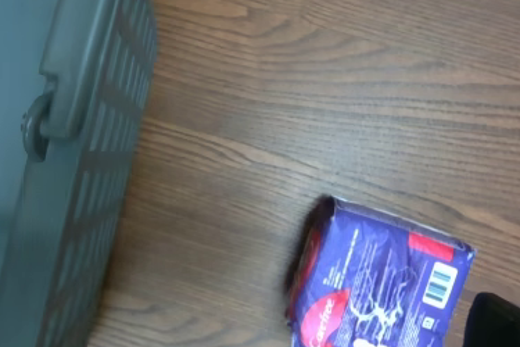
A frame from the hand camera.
### How far are the fingers' ends from the black barcode, in inches? Just the number.
12.3

### How far is the purple pack beyond where the jaws currently end, along the gripper axis, in inches? Just the number.
8.0

### In order to align with the purple pack, should the arm translate left or right?
right

